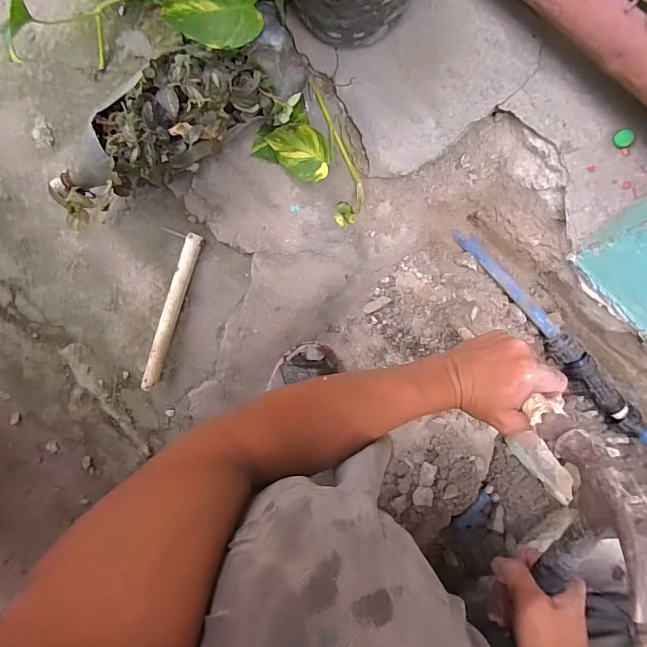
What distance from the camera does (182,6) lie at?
1.327 feet

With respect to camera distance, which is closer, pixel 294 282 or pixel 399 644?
pixel 399 644

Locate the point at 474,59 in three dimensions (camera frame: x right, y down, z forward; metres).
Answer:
(0.179, -0.312, 0.486)

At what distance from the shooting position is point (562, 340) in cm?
59.9

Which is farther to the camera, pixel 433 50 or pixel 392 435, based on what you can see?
pixel 392 435

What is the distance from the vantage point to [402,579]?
0.525 ft

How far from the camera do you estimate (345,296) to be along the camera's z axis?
58.3cm

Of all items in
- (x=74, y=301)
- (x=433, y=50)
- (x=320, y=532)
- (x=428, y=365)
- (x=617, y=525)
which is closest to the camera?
(x=320, y=532)

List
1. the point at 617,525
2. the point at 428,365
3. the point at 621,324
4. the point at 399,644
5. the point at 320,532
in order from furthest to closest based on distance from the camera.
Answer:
the point at 621,324 → the point at 428,365 → the point at 617,525 → the point at 320,532 → the point at 399,644

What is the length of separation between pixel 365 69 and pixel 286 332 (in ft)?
1.15

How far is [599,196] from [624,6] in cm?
18.1

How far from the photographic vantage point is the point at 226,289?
565mm

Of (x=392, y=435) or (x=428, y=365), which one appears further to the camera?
(x=392, y=435)

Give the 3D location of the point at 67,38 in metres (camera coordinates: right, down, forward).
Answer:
(-0.353, -0.393, 0.567)

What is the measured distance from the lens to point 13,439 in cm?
66.2

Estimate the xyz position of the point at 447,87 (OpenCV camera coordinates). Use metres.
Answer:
(0.150, -0.286, 0.498)

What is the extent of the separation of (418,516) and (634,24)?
2.019ft

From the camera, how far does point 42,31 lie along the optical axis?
0.57 m

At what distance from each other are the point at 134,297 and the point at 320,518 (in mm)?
500

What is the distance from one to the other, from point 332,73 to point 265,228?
0.692 feet

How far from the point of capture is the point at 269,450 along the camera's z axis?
28.1cm

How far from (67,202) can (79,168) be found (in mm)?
45

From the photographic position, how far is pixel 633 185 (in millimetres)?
470
